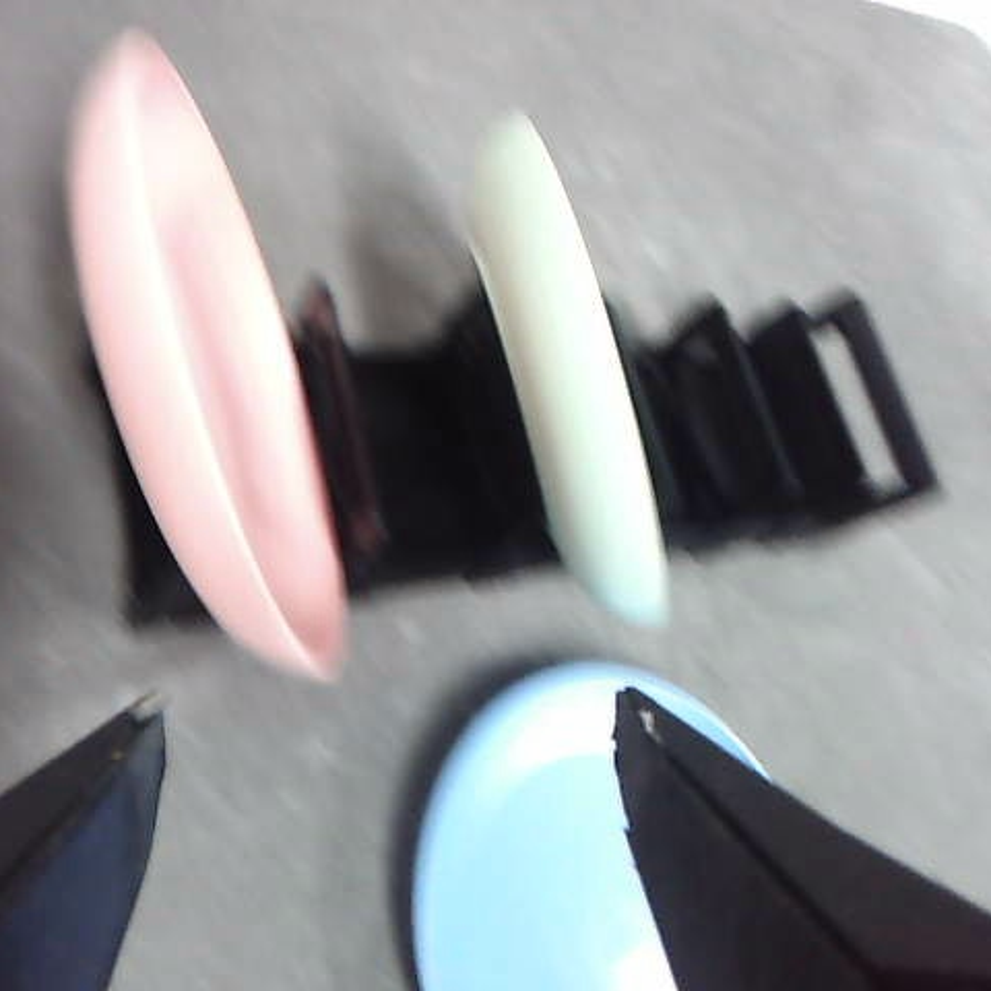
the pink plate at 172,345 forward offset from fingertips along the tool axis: 4.6 in
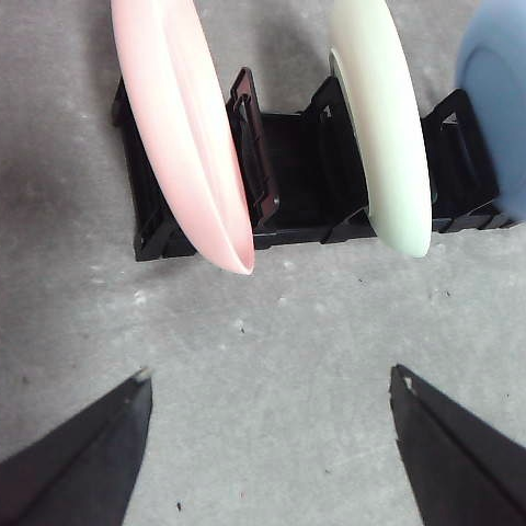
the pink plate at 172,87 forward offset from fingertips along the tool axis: 4.7 in
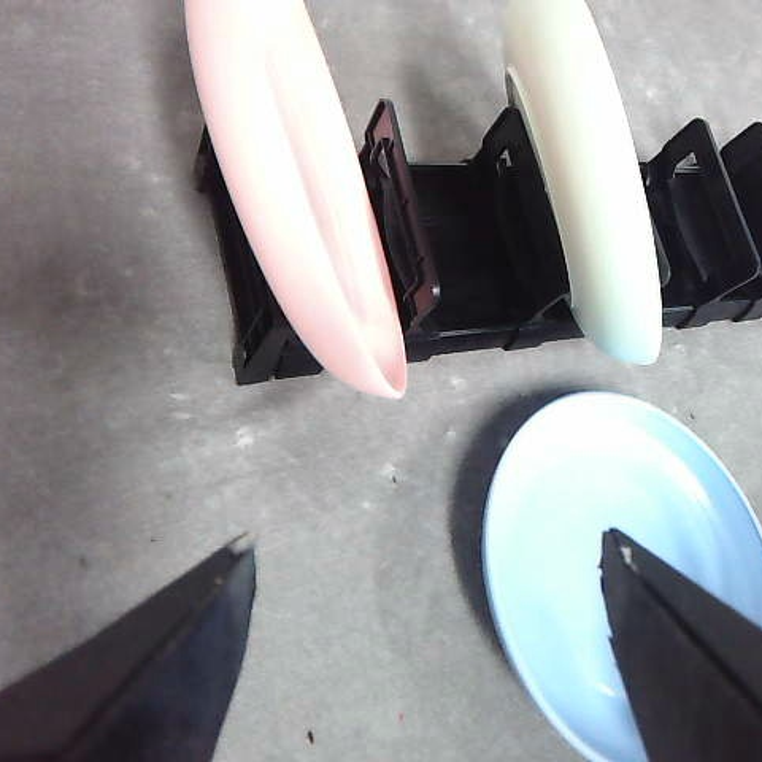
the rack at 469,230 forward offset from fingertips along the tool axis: 12.8 in
